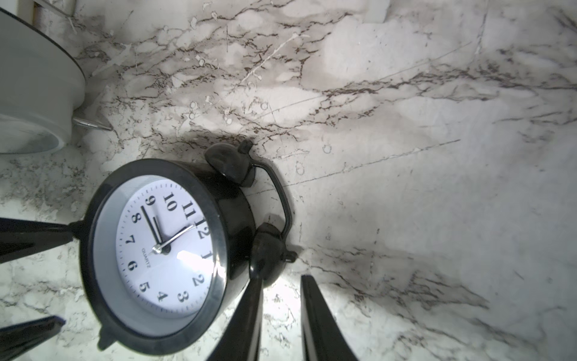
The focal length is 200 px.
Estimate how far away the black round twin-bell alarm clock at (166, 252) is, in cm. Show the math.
Real size ≈ 14.1 cm
Opposite edges: (82, 280), (290, 211)
Size in pixels = √((290 - 82)² + (280 - 211)²) = 219 px
Depth = focal length · real size / size in pixels = 200 · 14.1 / 219 = 12.9 cm
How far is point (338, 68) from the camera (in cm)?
13.8
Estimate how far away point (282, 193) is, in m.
0.141
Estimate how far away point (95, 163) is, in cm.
18.4
